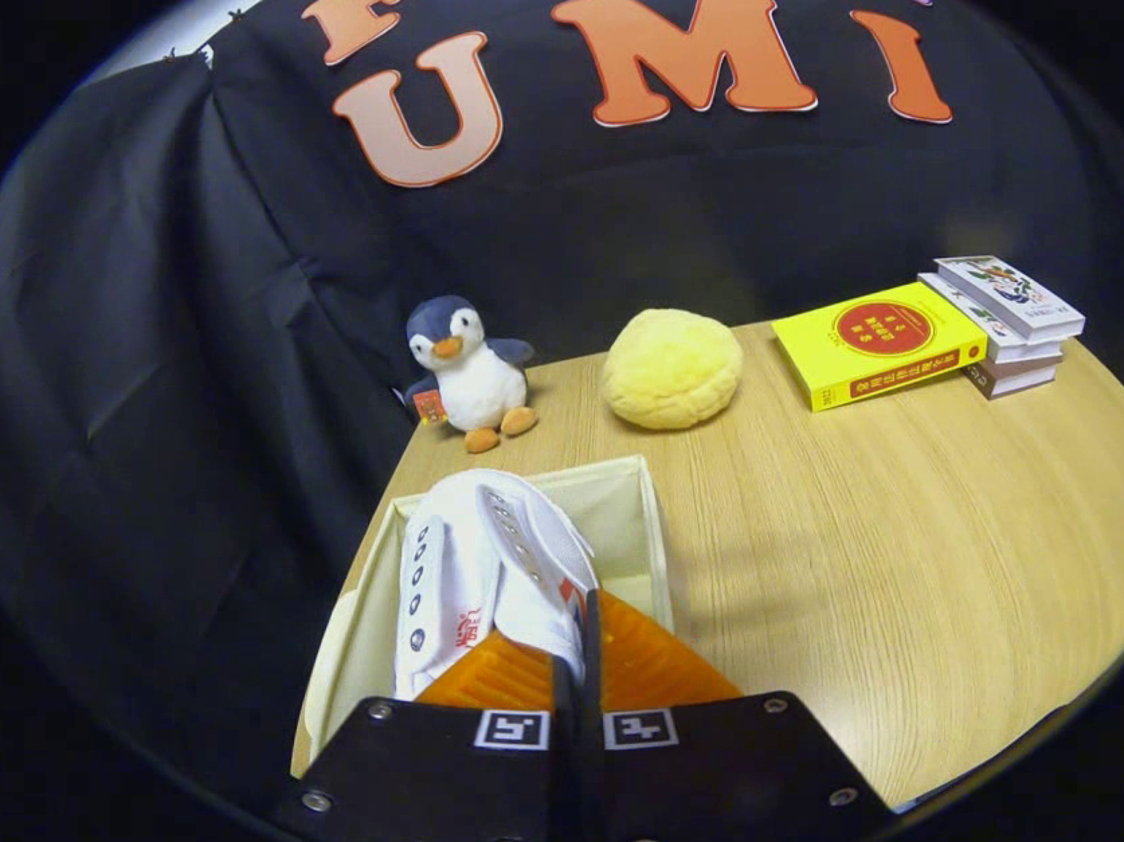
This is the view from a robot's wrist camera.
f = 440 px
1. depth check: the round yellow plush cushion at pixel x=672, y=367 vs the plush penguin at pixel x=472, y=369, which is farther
plush penguin
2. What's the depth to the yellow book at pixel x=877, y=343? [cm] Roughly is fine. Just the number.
46
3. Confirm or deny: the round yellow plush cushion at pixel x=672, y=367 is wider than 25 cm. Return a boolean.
False
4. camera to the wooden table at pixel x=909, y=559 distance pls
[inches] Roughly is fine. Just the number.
11
